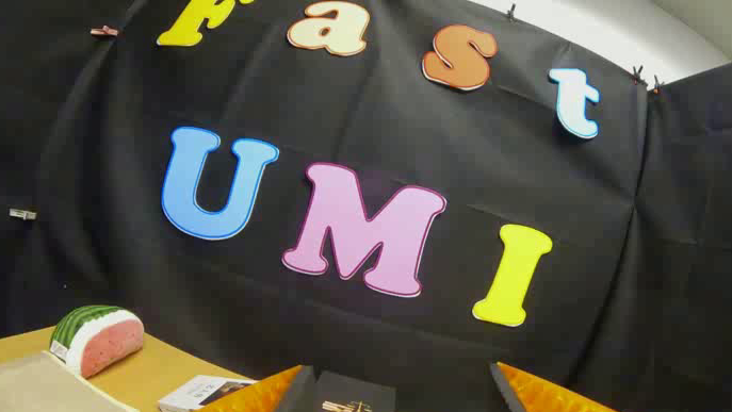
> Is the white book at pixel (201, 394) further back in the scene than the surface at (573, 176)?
no
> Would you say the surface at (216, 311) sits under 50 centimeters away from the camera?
no
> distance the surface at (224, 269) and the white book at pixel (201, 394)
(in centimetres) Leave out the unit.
40.4
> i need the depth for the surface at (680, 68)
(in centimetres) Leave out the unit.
95.9
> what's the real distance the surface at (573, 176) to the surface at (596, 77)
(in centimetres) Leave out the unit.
45.1
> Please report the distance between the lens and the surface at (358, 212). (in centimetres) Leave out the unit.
86.9
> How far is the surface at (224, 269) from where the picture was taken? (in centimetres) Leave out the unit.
85.2
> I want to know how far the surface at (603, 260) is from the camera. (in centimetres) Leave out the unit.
86.1
